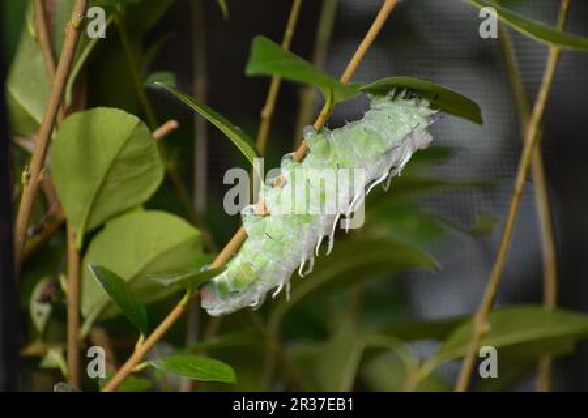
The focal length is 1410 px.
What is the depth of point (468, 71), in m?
0.723
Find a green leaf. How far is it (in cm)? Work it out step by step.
Pixel: (353, 269)
Edge pixels: (273, 307), (418, 250)
Size in pixels = √((418 − 273)² + (307 − 250)²) = 156 px
True size ≈ 6.3 cm
Distance = focal length × true size / size in pixels = 1410 × 6.3 / 156 = 56.9 cm
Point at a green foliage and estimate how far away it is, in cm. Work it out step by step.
Pixel: (103, 166)
Edge pixels: (79, 246), (124, 112)
Size in pixels = √((124 − 79)² + (246 − 112)²) = 141 px
True size ≈ 4.7 cm
Distance = focal length × true size / size in pixels = 1410 × 4.7 / 141 = 47.0 cm
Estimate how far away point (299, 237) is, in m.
0.440
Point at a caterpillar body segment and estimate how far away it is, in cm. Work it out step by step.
Pixel: (316, 199)
Edge pixels: (209, 314), (416, 99)
Size in pixels = √((416 − 209)² + (314 − 99)²) = 298 px
True size ≈ 9.3 cm
Distance = focal length × true size / size in pixels = 1410 × 9.3 / 298 = 44.0 cm
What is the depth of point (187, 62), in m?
0.681
